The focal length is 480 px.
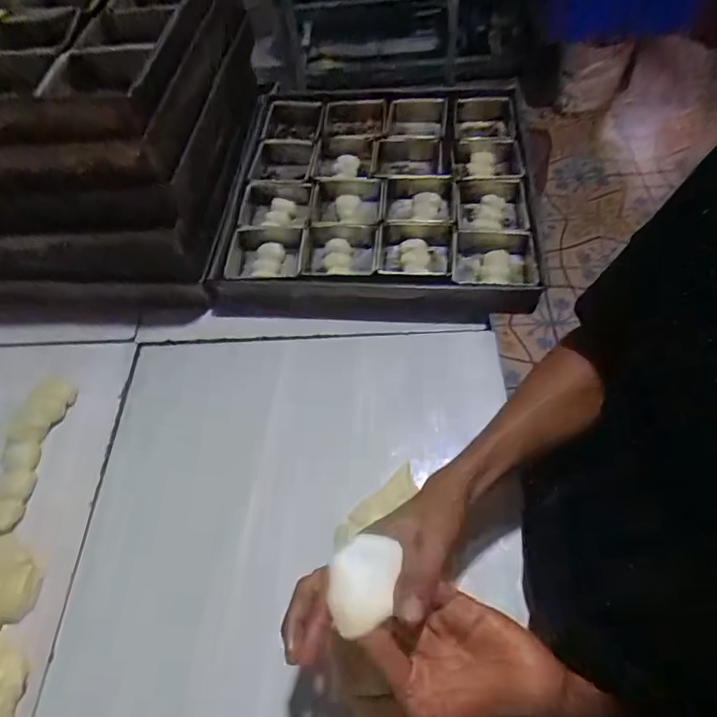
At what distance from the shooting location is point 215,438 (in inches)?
25.43

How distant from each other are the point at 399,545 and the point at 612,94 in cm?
278.5

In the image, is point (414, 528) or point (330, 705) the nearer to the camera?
point (414, 528)

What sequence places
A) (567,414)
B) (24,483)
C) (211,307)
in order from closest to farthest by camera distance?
1. (567,414)
2. (24,483)
3. (211,307)

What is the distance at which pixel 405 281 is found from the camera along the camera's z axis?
64.6 cm

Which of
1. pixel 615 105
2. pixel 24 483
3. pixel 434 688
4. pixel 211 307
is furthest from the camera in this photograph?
pixel 615 105

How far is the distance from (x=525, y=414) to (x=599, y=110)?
2.569 meters

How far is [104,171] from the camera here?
1.663 feet

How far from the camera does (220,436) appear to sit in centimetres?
65.0

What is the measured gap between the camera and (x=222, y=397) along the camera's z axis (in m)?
0.650

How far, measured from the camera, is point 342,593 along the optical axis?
0.296 metres

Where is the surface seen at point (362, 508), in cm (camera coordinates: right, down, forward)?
(0.4, 16.6, 52.8)

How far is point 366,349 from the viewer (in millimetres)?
655

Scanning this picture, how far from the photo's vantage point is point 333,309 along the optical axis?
2.158ft

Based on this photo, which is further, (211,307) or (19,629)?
(211,307)

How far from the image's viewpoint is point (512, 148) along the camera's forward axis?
82.0 centimetres

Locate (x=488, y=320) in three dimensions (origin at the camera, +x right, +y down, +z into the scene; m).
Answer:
(0.175, -0.052, 0.643)

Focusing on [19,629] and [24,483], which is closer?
[19,629]

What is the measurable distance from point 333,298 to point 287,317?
78 mm

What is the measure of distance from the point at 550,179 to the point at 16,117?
2.234 metres

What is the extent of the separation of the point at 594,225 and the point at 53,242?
2.087 m

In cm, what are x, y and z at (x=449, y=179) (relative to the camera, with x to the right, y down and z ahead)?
(14.3, -28.1, 74.5)

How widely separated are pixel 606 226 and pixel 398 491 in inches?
79.97
